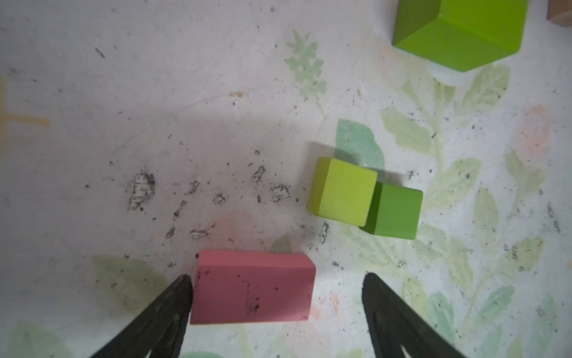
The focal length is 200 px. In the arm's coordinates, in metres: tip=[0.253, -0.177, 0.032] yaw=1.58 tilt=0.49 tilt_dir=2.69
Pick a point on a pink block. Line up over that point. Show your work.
Pink block: at (249, 286)
Where the gripper would land: (275, 283)
Offset right in the image ~ -0.012 m
Offset up in the image ~ 0.001 m
Image right, in the arm's axes = (cos(yaw), sin(yaw)) = (cos(1.58), sin(1.58)) = (-0.009, 1.000)
Image up, in the arm's axes = (-sin(yaw), cos(yaw)) = (-1.000, -0.009)
Move = offset right * image right + offset up * image up = -0.012 * (-0.009, 1.000) + 0.001 * (-1.000, -0.009) = (-0.001, -0.012) m
Target = tip + move = (0.253, -0.177) + (-0.001, -0.012) = (0.252, -0.189) m
Distance to move = sqrt((-0.001)**2 + (-0.012)**2) = 0.012 m
Lined up already (within 0.02 m)? 0.012 < 0.02, so yes
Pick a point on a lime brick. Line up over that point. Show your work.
Lime brick: at (344, 183)
Where the gripper would land: (275, 283)
Offset right in the image ~ 0.038 m
Offset up in the image ~ 0.046 m
Image right, in the arm's axes = (cos(yaw), sin(yaw)) = (cos(1.58), sin(1.58)) = (-0.009, 1.000)
Image up, in the arm's axes = (-sin(yaw), cos(yaw)) = (-1.000, -0.009)
Move = offset right * image right + offset up * image up = 0.038 * (-0.009, 1.000) + 0.046 * (-1.000, -0.009) = (-0.046, 0.038) m
Target = tip + move = (0.253, -0.177) + (-0.046, 0.038) = (0.207, -0.139) m
Distance to move = sqrt((-0.046)**2 + 0.038**2) = 0.060 m
Lined up already (within 0.02 m)? 0.060 >= 0.02, so no
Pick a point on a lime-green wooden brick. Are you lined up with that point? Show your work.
Lime-green wooden brick: at (463, 34)
Where the gripper would land: (275, 283)
Offset right in the image ~ 0.101 m
Offset up in the image ~ 0.119 m
Image right, in the arm's axes = (cos(yaw), sin(yaw)) = (cos(1.58), sin(1.58)) = (-0.009, 1.000)
Image up, in the arm's axes = (-sin(yaw), cos(yaw)) = (-1.000, -0.009)
Move = offset right * image right + offset up * image up = 0.101 * (-0.009, 1.000) + 0.119 * (-1.000, -0.009) = (-0.120, 0.100) m
Target = tip + move = (0.253, -0.177) + (-0.120, 0.100) = (0.133, -0.077) m
Distance to move = sqrt((-0.120)**2 + 0.100**2) = 0.156 m
Lined up (within 0.02 m)? 0.156 >= 0.02, so no
